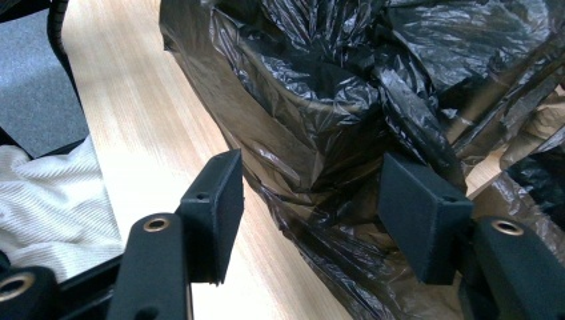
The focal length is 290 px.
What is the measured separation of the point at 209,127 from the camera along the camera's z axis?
265mm

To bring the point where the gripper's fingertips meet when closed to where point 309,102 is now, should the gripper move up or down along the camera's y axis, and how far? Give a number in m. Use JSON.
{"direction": "up", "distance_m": 0.021}

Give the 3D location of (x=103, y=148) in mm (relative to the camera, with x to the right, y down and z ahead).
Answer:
(-163, -10, 262)

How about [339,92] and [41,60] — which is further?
[41,60]

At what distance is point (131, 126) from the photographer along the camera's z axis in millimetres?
273

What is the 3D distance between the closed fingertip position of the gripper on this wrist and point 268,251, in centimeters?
11.4

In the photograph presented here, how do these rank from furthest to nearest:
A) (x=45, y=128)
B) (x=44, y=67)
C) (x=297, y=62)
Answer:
(x=44, y=67) → (x=45, y=128) → (x=297, y=62)

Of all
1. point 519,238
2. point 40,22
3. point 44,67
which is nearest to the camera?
point 519,238

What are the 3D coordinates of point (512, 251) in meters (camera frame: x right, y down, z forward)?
(0.045, 0.018, 0.057)

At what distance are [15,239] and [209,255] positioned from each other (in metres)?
0.28

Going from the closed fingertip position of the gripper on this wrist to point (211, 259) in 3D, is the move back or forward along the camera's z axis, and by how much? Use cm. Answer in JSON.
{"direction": "back", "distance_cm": 3.6}

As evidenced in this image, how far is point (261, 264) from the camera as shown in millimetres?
204

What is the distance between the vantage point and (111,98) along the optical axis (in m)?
0.29

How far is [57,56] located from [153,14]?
0.382 ft

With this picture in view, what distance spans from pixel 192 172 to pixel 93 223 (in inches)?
4.66

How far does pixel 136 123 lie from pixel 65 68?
0.14 m

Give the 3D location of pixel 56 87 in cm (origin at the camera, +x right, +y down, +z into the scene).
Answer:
(-88.0, -28.2, 112.2)

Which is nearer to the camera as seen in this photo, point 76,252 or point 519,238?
point 519,238

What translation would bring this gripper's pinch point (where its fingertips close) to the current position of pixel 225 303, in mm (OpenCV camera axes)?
(-46, 90, 81)

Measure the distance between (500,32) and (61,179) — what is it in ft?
1.15

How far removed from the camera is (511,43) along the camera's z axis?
0.251 feet

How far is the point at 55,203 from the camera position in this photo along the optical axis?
0.896 feet

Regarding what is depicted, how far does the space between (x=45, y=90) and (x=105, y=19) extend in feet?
3.43

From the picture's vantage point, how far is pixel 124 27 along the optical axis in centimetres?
34.3

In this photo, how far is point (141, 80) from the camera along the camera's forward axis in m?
0.30

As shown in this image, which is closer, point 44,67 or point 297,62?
point 297,62

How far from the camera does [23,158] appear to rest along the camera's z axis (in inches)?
11.56
